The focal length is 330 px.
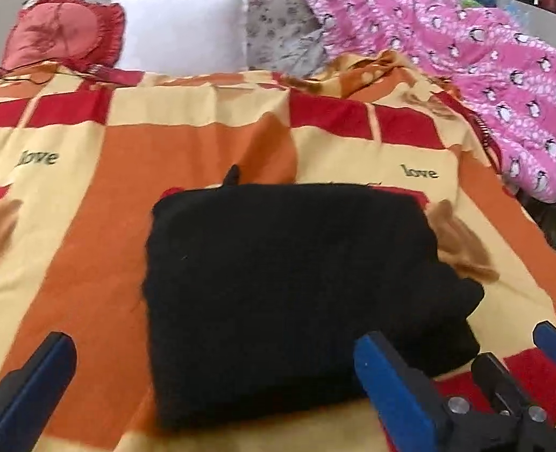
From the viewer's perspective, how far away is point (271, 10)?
0.923 meters

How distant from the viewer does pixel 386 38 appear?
3.353 feet

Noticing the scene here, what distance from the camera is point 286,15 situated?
3.093ft

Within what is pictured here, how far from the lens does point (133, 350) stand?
165 millimetres

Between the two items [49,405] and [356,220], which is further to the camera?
[356,220]

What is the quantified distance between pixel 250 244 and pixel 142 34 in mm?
841

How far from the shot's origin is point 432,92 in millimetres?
733

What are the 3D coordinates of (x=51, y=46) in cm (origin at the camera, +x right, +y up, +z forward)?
(-61.1, 52.8, 67.5)

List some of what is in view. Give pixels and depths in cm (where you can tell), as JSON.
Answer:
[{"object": "pink penguin-print quilt", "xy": [501, 79]}, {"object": "white square pillow", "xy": [184, 31], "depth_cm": 76.6}, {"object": "red ruffled cushion", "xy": [65, 34], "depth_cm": 67.9}]

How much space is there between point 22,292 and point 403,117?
0.525m

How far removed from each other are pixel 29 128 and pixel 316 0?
93.5cm

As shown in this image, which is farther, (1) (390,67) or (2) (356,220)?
(1) (390,67)

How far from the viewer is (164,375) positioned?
0.422 feet

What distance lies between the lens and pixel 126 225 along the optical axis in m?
0.251

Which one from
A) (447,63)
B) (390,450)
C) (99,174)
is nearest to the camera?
(390,450)

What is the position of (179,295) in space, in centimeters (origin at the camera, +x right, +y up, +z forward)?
(-4.9, -3.5, 15.8)

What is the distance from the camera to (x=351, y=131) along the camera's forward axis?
0.434 m

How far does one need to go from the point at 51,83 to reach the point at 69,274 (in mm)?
693
